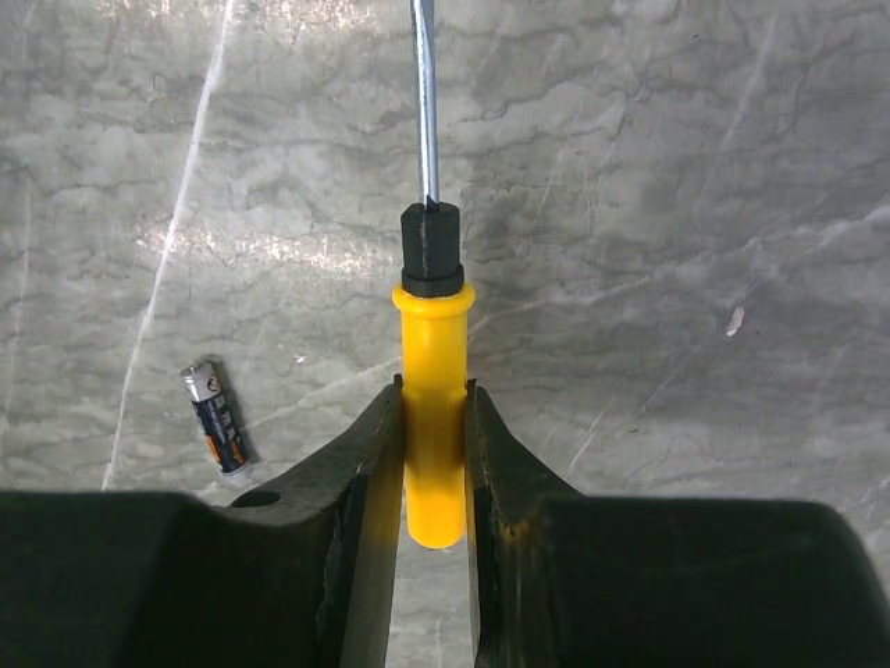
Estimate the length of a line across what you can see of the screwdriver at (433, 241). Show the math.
True span ≈ 12.6 cm
Edge pixels: (433, 49), (433, 547)
Span in the image = 547 - 49 = 498 px
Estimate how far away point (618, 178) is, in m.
0.140
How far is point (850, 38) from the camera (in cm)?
12.2
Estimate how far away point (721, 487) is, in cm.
17.6
